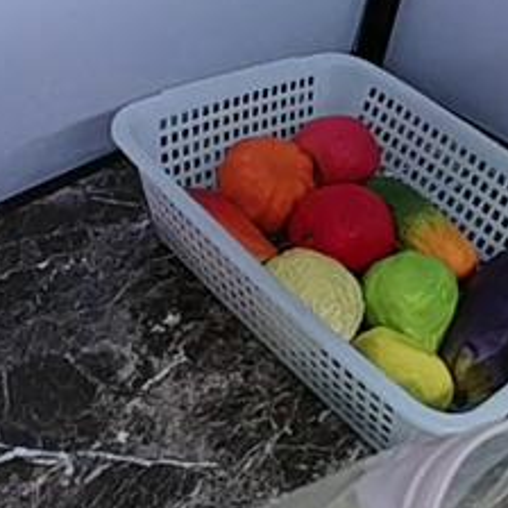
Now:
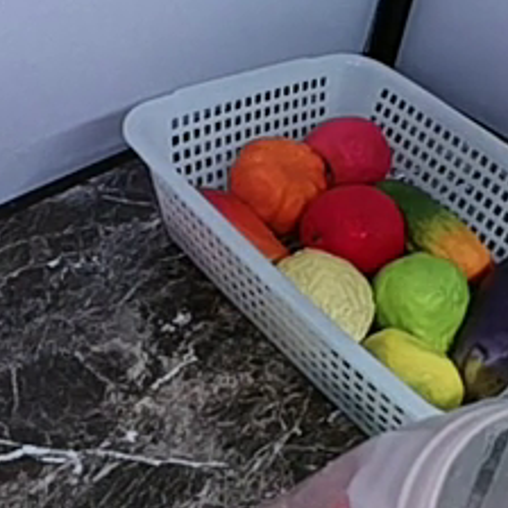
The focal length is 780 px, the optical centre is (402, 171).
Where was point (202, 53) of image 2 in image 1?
[190, 53]
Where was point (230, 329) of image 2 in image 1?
[219, 330]
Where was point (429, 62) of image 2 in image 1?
[419, 60]
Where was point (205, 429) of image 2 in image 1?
[195, 430]
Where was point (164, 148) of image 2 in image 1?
[152, 149]
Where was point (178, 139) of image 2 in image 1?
[166, 140]
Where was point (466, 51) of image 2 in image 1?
[454, 49]
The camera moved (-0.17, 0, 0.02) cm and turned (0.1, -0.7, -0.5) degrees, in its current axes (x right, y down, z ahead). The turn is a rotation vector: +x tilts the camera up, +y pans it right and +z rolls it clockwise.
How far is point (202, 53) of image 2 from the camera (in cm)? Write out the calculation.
In image 1: (190, 53)
Lens distortion: too large to triangulate
Depth by eye ≈ 73.9 cm
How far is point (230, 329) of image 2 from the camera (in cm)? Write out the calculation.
In image 1: (219, 330)
Lens distortion: too large to triangulate
Depth by eye ≈ 53.9 cm
